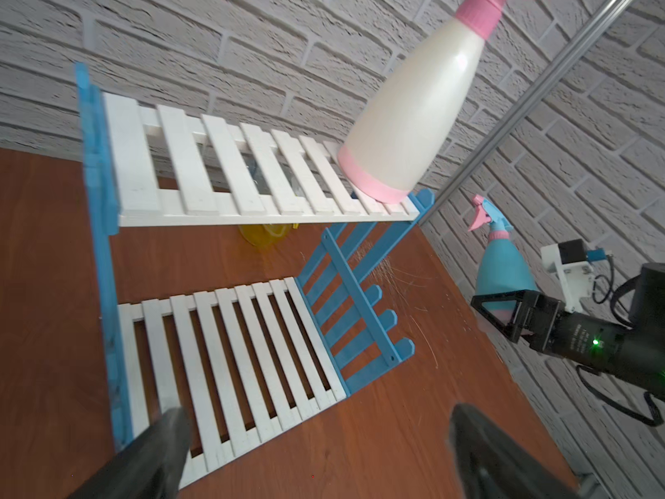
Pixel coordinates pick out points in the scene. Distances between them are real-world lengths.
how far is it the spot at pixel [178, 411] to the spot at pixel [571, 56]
About 0.962m.
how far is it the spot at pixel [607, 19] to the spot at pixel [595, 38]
About 0.030m.
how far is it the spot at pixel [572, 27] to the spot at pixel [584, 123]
About 0.192m.
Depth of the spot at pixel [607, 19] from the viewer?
Around 0.634m.
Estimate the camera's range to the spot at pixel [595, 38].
That's 0.654m.
